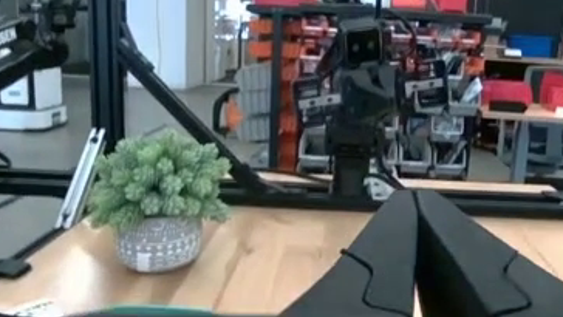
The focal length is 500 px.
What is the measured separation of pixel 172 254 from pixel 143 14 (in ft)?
15.06

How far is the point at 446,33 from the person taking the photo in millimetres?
2045

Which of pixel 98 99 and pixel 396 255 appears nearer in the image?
pixel 396 255

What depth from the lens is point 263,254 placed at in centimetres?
60.0

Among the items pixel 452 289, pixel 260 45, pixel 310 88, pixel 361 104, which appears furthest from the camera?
pixel 260 45

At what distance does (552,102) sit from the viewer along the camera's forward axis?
2.19 m

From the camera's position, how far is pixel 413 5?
2122mm

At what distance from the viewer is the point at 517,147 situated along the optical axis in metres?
2.43

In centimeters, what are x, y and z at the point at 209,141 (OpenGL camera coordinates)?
(-9.7, 2.5, -73.3)

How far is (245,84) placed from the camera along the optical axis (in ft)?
8.77

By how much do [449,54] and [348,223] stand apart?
1557mm

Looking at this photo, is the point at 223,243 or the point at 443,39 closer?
the point at 223,243

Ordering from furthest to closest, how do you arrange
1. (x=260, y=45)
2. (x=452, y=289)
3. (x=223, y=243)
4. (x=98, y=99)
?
(x=260, y=45)
(x=98, y=99)
(x=223, y=243)
(x=452, y=289)

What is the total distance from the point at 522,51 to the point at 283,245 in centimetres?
345.4

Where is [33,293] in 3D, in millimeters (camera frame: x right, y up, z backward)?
(-231, -126, -526)

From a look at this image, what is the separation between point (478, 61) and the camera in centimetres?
204.9

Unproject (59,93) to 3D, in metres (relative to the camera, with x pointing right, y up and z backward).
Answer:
(-1.621, 0.493, -4.001)

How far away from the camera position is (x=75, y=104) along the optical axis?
438.0 centimetres

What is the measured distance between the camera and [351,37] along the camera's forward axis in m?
0.56

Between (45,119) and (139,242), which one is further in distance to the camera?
(45,119)

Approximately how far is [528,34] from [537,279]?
4.03 m

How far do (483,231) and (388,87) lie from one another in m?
0.46

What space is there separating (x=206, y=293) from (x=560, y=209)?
0.52m
